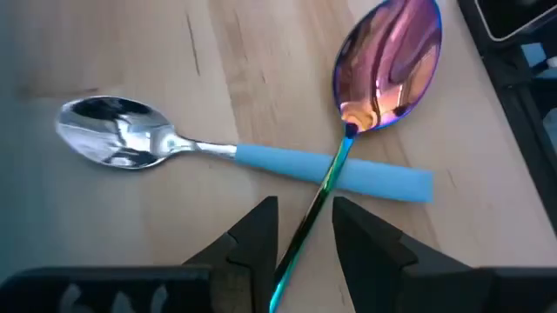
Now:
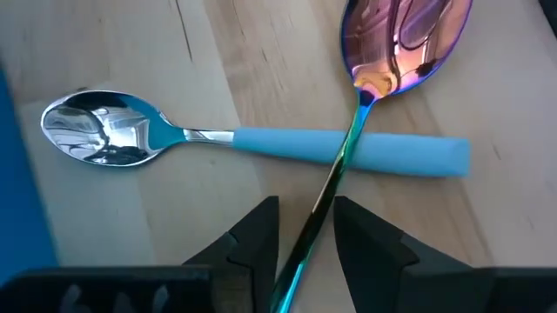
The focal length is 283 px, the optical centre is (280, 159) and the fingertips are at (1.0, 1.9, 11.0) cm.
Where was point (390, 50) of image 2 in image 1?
[372, 93]
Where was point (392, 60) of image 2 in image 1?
[374, 101]
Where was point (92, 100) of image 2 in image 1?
[106, 103]
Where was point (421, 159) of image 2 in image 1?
[393, 184]
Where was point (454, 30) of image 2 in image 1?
[422, 83]
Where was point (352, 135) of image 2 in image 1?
[338, 160]
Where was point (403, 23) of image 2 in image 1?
[384, 73]
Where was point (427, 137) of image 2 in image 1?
[399, 167]
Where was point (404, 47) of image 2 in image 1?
[383, 92]
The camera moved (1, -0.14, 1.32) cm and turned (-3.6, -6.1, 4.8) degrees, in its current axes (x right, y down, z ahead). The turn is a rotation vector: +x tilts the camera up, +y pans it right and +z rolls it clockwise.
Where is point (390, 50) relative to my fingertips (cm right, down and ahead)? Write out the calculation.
Same point in image 1: (372, 93)
Lens distortion: small
With the camera's turn undone = (372, 93) rotated by (3.6, 6.1, -4.8) degrees = (402, 62)
Disparity in x = 402 - 390 = 12 px
Pixels from centre = 402 - 280 = 122 px
Depth = (focal length * move right - pixels from centre * move ahead) / disparity = (283 * 1 - 122 * 1.32) / 12 = (283 - 161.04) / 12 = 121.96 / 12 = 10.2 cm
Right of the camera = (x - centre x) * depth / focal length = (390 - 280) * 10.2 / 283 = 4.0 cm
Down from the camera = (y - centre y) * depth / focal length = (50 - 159) * 10.2 / 283 = -3.9 cm
Offset = (right, down, depth) - fingertips = (4.0, -3.9, 10.2) - (1.0, 1.9, 11.0) = (3.0, -5.8, -0.8) cm
Between the fingers? no
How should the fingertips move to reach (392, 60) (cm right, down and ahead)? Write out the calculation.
Same point in image 1: (374, 101)
Lens distortion: small, but the parallax is too slight for a reliable depth
Depth by eye ~ 9.9 cm
Right of the camera = (x - centre x) * depth / focal length = (392 - 280) * 9.9 / 283 = 3.9 cm
Down from the camera = (y - centre y) * depth / focal length = (60 - 159) * 9.9 / 283 = -3.5 cm
Offset = (right, down, depth) - fingertips = (3.9, -3.5, 9.9) - (1.0, 1.9, 11.0) = (2.9, -5.4, -1.1) cm
Between the fingers? no
